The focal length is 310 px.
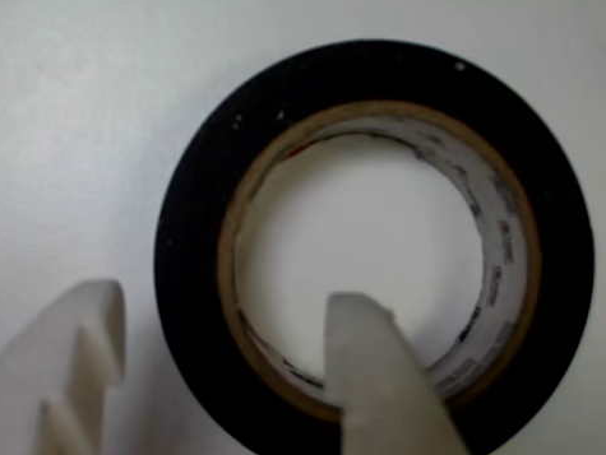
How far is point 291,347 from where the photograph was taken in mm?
146

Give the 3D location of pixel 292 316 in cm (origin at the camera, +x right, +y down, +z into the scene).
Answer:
(-0.5, 4.2, 14.7)

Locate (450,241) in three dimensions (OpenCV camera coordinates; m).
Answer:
(0.068, 0.007, 0.154)

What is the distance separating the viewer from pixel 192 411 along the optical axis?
0.136 m

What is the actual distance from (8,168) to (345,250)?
163mm

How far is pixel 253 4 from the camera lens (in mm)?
148

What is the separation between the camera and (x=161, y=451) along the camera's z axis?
13.4cm

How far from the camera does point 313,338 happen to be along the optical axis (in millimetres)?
147

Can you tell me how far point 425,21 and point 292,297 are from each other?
0.146m

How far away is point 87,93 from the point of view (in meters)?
0.139

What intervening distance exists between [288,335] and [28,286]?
123 millimetres

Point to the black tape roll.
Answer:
(384,69)

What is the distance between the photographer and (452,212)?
0.154 meters

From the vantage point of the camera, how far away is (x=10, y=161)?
0.441 feet

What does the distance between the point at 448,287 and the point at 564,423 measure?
82 mm
